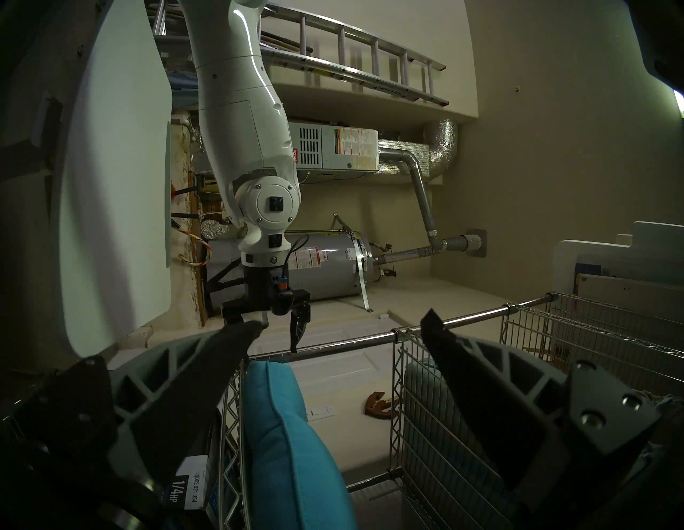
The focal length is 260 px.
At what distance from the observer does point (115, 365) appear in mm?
1360

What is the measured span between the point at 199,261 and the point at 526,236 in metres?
2.648

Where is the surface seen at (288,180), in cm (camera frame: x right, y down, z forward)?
(-7.0, -11.1, 36.6)

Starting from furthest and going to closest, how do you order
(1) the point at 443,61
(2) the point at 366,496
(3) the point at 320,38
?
(1) the point at 443,61
(3) the point at 320,38
(2) the point at 366,496

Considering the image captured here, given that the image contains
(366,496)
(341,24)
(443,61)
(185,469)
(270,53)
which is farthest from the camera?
(443,61)

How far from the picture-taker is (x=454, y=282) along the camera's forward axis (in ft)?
9.546

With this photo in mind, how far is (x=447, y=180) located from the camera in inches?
113.66

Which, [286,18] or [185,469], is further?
[286,18]

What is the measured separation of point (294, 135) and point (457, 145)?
1.762 m

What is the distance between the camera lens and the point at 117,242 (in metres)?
0.393

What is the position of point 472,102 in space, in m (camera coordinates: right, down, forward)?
(1.343, -1.547, 2.350)

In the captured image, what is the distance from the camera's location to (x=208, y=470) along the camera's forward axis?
0.875 feet

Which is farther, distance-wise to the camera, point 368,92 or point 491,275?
point 491,275

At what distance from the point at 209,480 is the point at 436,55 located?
304.4 cm

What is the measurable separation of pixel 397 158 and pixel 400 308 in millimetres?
1318

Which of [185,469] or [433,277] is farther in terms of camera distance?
[433,277]

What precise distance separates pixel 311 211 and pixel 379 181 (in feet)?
2.531

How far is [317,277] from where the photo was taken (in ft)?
7.268

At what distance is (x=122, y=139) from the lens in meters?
0.397

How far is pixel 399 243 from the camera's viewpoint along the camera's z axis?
3112 millimetres

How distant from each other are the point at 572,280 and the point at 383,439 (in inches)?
34.08

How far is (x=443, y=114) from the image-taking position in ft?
7.755

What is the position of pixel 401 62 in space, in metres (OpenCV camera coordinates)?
(0.533, -1.631, 1.969)
